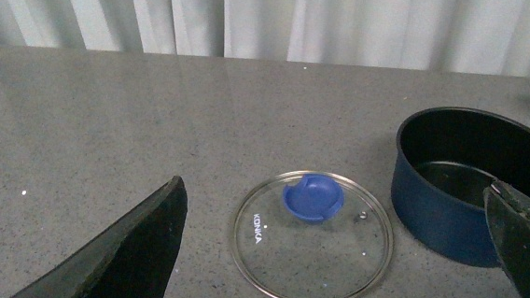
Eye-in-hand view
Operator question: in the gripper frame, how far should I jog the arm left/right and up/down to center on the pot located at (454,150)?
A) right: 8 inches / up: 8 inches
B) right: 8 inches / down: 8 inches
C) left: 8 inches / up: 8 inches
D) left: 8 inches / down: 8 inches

B

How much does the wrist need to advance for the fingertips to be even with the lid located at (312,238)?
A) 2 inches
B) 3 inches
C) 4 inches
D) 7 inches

D

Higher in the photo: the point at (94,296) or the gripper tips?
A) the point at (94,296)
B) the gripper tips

B

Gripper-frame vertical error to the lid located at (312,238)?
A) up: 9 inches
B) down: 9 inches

B

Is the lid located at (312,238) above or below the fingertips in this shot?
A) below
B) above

A

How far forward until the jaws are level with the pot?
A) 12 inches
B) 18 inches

A

